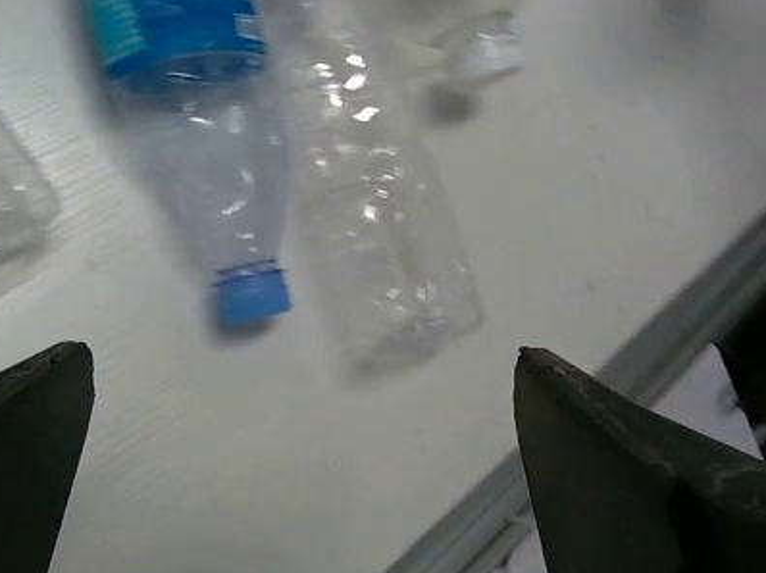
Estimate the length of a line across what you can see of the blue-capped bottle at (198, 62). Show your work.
Physical size: about 6.8 cm
Opposite edges: (113, 86), (261, 45)
Size in pixels = sqrt((261 - 113)^2 + (86 - 45)^2) = 154 px
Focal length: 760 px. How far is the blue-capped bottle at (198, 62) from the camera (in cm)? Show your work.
Distance from the camera = focal length * physical size / size in pixels = 760 * 6.8 / 154 = 33.6 cm
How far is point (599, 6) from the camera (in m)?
0.51
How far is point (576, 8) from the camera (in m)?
0.50
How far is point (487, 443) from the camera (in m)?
0.42
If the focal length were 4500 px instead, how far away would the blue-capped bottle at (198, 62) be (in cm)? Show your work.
Distance from the camera = focal length * physical size / size in pixels = 4500 * 6.8 / 154 = 198.7 cm
